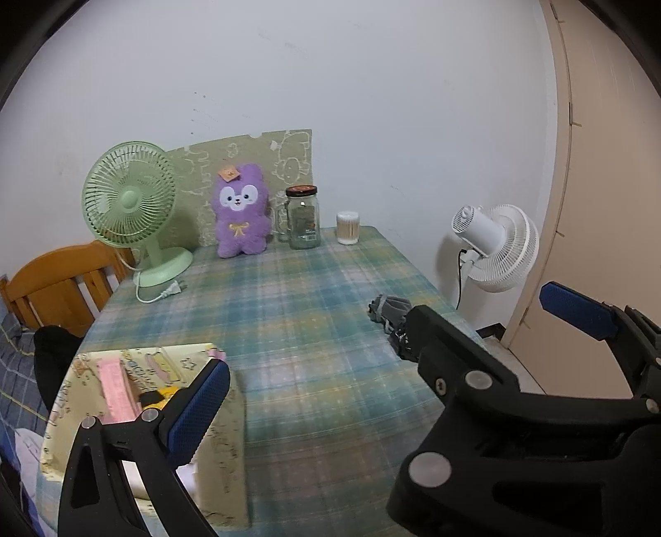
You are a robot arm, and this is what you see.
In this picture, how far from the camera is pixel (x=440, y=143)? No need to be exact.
25 in

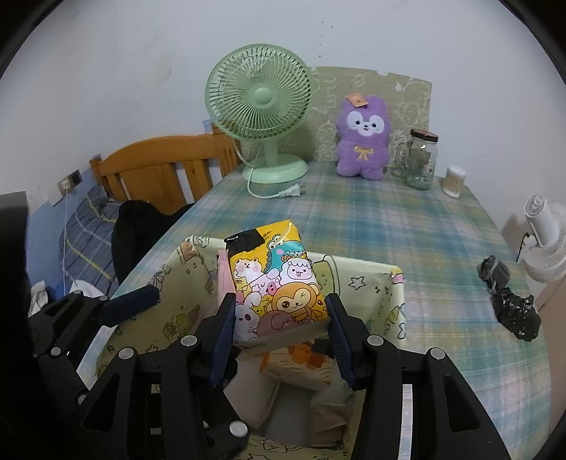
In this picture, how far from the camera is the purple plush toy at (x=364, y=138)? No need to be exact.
17 in

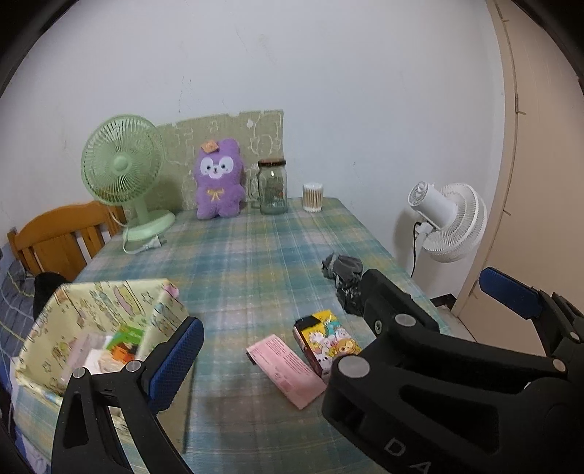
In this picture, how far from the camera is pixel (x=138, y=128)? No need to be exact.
14 in

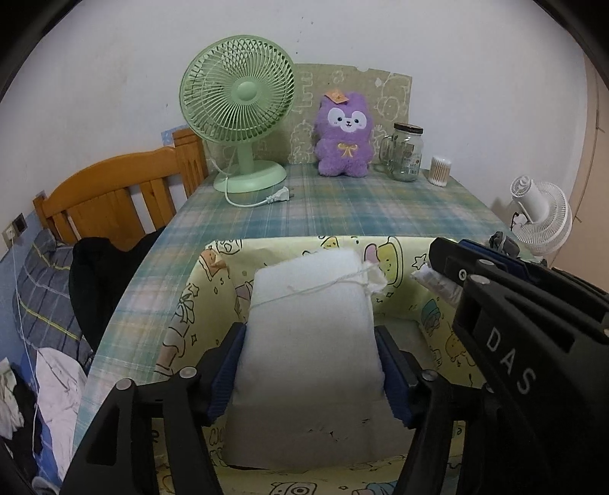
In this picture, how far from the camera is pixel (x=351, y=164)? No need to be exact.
19 in

